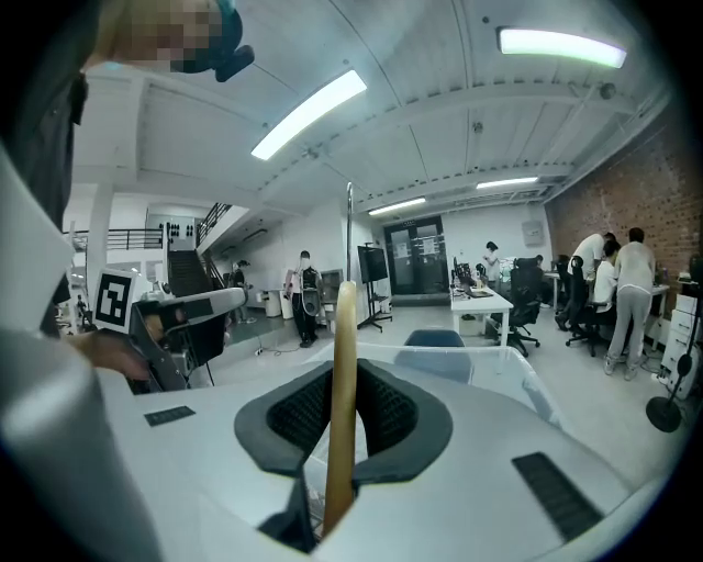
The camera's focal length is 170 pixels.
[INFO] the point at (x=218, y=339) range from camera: 0.18 meters
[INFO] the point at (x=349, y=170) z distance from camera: 2.39 meters
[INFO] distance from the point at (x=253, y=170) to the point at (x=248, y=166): 0.12 meters
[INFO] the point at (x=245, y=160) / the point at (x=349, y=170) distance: 1.54 meters
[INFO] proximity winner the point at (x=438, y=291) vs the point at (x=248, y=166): the point at (x=248, y=166)
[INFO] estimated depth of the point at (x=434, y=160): 2.16 meters
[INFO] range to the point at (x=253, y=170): 1.95 meters
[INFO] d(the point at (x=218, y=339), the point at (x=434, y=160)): 3.18 meters
